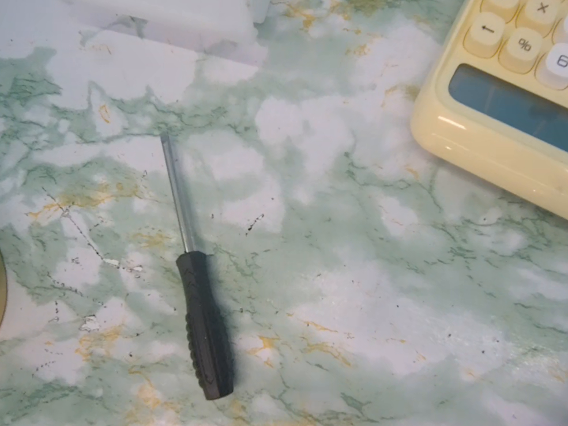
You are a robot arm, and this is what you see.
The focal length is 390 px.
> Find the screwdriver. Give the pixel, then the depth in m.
(201,310), 0.205 meters
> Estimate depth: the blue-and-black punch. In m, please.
I can't find the blue-and-black punch in this picture.
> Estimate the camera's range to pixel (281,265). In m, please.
0.214 meters.
